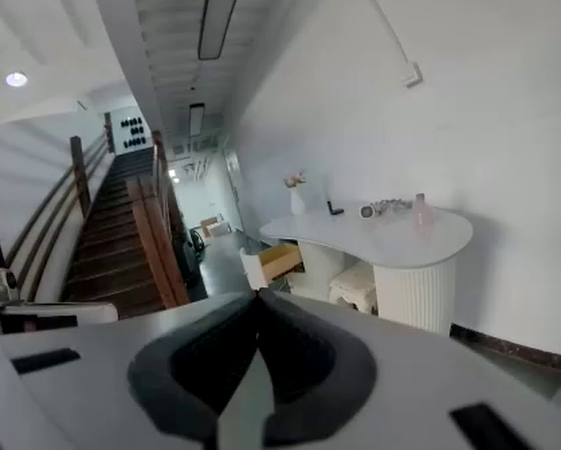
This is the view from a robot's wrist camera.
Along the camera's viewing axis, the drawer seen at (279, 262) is 3.6 feet out.
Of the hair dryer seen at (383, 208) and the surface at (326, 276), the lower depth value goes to the hair dryer seen at (383, 208).
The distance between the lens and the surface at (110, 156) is 12.2 feet.
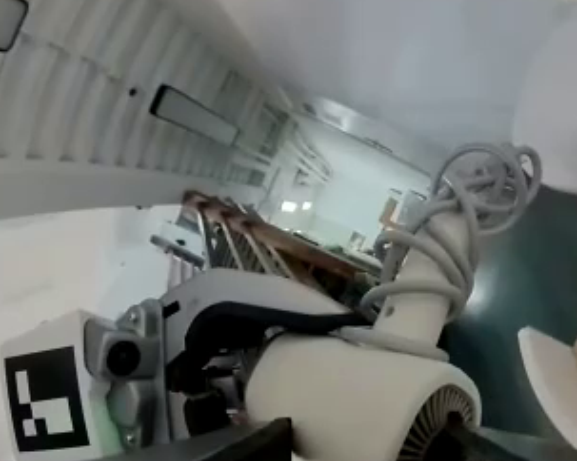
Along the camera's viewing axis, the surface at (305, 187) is 16.6 feet out.
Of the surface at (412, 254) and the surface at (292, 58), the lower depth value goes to the surface at (412, 254).
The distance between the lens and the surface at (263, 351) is 0.5 feet.
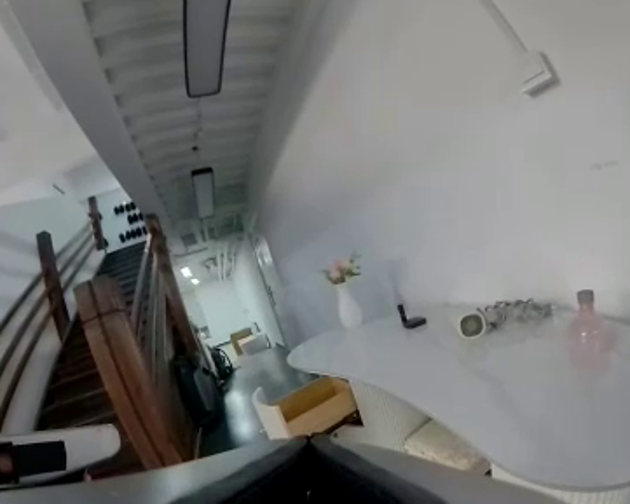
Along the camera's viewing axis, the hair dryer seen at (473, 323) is 1.8 feet out.
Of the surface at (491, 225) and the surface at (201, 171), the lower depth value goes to the surface at (491, 225).
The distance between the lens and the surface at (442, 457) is 1.8 feet.
